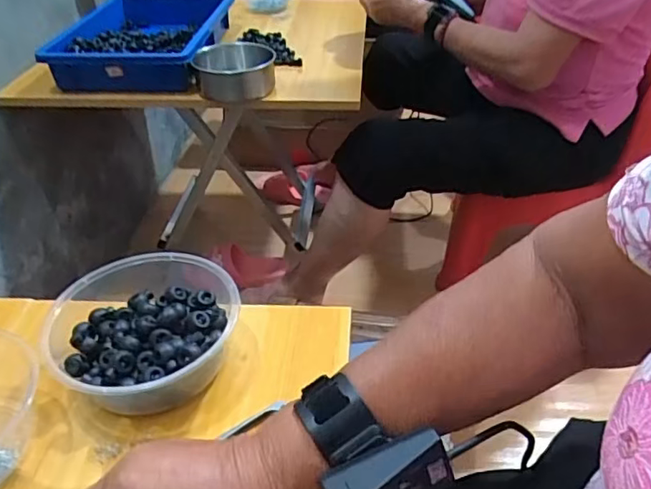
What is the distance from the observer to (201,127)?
110.0cm

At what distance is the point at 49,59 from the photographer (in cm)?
86.4

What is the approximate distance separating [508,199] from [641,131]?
246mm

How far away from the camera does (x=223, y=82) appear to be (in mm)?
840

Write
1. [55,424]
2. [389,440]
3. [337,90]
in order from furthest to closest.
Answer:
[337,90], [55,424], [389,440]

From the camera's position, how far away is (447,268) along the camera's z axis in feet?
4.100

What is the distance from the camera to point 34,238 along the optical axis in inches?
40.57

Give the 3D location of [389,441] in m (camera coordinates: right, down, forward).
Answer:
(0.036, 0.108, 0.312)

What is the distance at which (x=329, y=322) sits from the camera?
501 mm

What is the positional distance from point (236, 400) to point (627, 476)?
292 mm

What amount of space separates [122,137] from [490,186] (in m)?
0.852

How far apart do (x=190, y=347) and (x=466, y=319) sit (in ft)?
0.648

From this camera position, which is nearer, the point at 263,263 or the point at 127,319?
the point at 127,319

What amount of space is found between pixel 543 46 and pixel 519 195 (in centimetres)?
27.7

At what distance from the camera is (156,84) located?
0.901 m

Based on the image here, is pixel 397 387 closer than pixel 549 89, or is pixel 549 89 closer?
pixel 397 387

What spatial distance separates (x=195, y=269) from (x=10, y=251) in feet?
1.311

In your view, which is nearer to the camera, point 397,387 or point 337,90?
point 397,387

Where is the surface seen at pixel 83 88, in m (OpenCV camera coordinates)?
(-0.378, -0.244, 0.893)

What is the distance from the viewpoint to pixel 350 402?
325 mm

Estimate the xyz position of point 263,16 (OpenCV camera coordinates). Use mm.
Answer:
(-132, -481, 1198)

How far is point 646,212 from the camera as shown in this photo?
261 millimetres

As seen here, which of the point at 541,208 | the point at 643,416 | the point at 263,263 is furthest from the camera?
the point at 263,263
